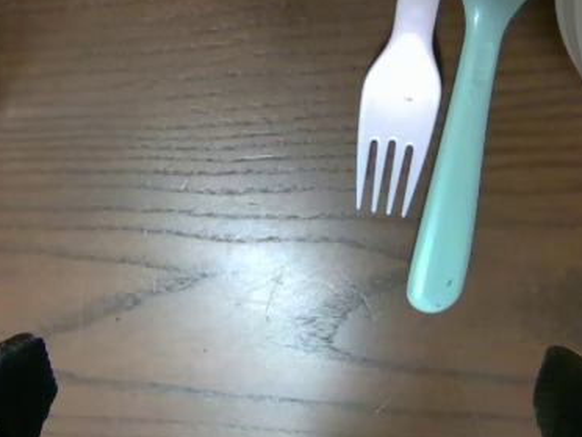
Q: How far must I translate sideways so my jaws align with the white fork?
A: 37 mm to the right
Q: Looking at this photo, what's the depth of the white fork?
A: about 165 mm
